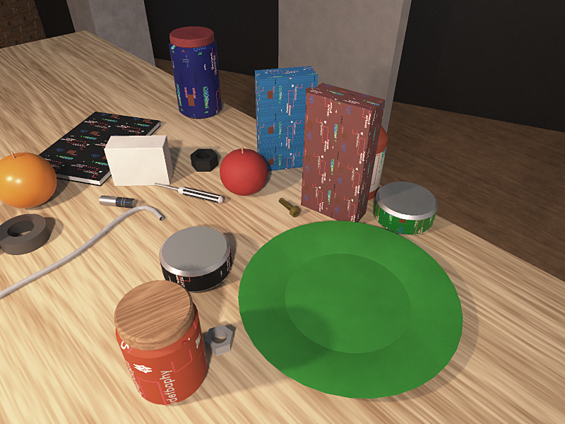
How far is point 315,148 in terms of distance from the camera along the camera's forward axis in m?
0.56

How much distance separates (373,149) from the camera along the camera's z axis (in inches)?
21.43

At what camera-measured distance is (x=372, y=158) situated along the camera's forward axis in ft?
1.82

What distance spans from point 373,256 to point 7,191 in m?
0.49

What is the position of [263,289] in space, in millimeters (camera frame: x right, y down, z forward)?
(-22, 90, 498)

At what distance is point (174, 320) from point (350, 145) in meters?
0.30

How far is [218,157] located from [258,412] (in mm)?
446

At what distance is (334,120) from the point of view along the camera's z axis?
0.52 m

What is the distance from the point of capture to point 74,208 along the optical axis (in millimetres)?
625

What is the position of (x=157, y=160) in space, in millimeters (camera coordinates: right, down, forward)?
(-186, -76, 642)

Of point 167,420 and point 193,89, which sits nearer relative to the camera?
point 167,420

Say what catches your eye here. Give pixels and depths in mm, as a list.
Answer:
- box [340,150]: 541 mm
- can [196,258]: 501 mm
- jar [195,71]: 776 mm

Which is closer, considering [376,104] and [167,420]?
[167,420]

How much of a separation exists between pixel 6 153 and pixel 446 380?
757 mm

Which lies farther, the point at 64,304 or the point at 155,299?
the point at 64,304

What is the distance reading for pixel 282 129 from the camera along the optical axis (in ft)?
2.17

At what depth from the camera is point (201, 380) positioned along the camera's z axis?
0.41m

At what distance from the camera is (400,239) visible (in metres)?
0.56
